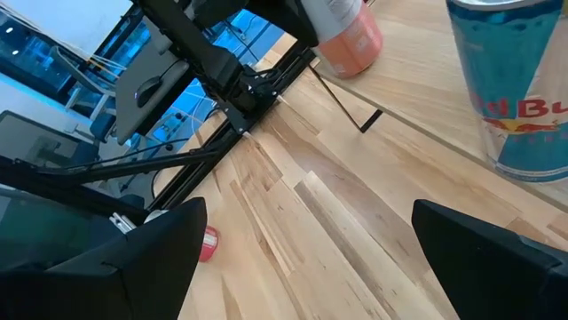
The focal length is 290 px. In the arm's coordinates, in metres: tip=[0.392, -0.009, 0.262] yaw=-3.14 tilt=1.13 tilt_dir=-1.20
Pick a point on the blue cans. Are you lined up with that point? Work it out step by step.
Blue cans: at (519, 99)
Going straight down, the gripper lands at: (467, 311)
Gap right in the image ≈ 0.078 m
Gap up in the image ≈ 0.039 m
Image right, in the arm's axes = (cos(yaw), sin(yaw)) = (cos(-3.14), sin(-3.14)) = (-1.000, -0.002)
Image up, in the arm's axes = (-sin(yaw), cos(yaw)) = (0.002, -1.000)
Move = gap right * image right + gap up * image up = 0.078 * (-1.000, -0.002) + 0.039 * (0.002, -1.000) = (-0.078, -0.039) m
Target = tip + move = (0.392, -0.009) + (-0.078, -0.039) = (0.314, -0.048) m
Distance to move = sqrt((-0.078)^2 + (-0.039)^2) = 0.087 m
Lined up (within 0.02 m)? 0.087 >= 0.02, so no
